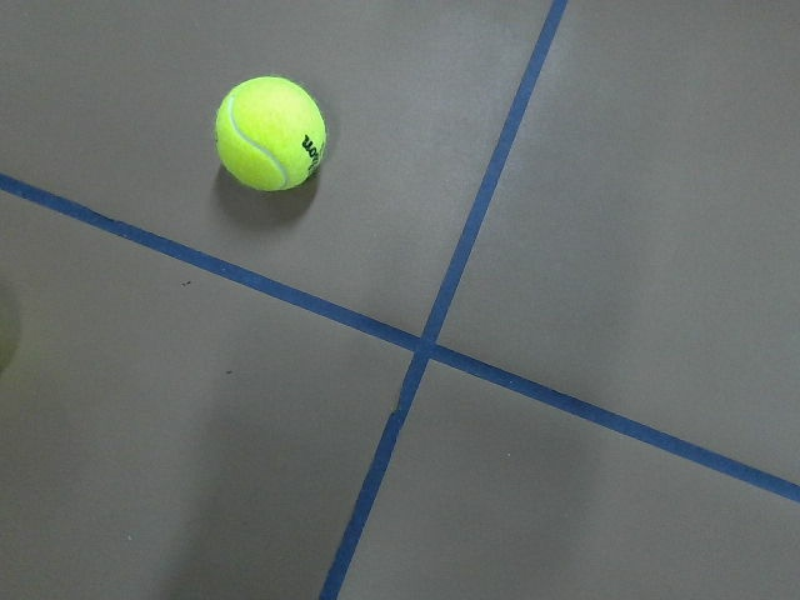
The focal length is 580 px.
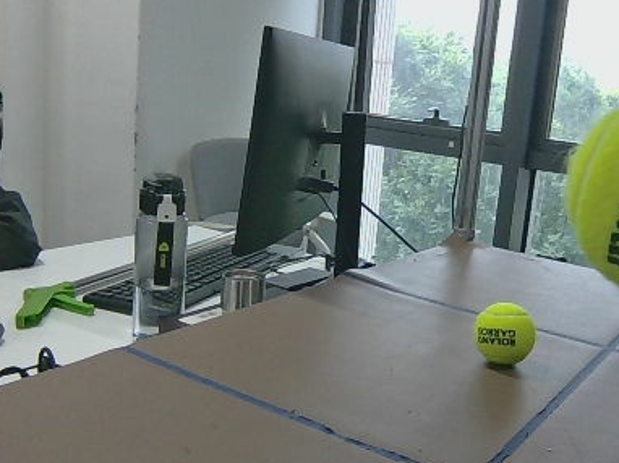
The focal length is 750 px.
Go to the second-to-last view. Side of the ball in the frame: left.
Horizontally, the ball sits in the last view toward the right.
